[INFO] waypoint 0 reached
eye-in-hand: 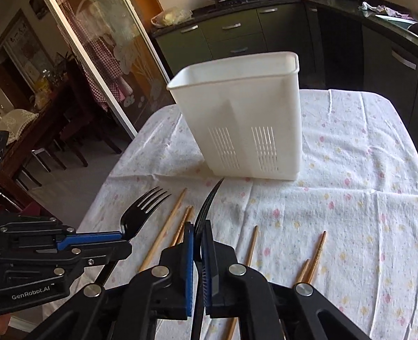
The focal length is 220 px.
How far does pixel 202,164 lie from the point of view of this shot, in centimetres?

36 cm

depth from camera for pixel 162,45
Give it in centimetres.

162 cm

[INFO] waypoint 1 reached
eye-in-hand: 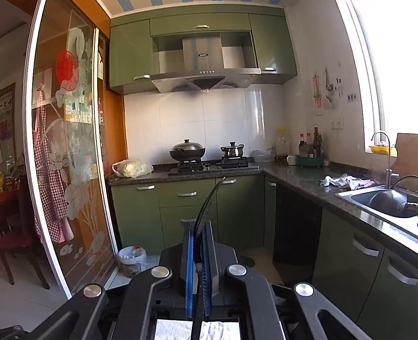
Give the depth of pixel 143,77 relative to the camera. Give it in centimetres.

172 cm

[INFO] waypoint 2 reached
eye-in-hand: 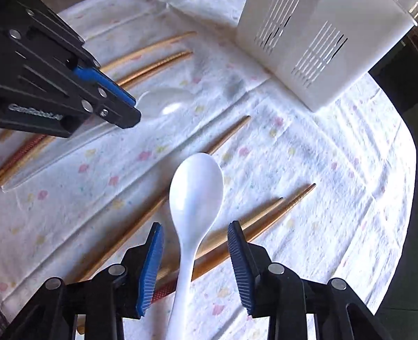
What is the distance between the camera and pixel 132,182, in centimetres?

15 cm

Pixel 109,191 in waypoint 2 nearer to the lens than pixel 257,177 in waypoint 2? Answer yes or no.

Yes

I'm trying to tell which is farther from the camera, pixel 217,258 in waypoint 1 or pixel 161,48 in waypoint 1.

Pixel 161,48 in waypoint 1

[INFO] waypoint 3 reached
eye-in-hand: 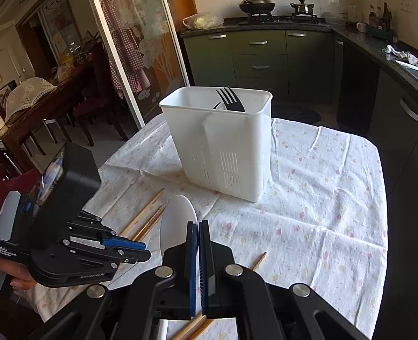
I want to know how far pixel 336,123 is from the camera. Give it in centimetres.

158 cm

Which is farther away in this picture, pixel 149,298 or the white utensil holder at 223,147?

The white utensil holder at 223,147

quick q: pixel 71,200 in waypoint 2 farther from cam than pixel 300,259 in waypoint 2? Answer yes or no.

No

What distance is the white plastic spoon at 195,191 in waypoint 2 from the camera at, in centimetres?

15 cm

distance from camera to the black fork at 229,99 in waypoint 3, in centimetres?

28 cm

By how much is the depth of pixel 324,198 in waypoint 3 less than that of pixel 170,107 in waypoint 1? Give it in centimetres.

186 cm

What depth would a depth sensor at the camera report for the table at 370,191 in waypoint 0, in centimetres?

23 cm

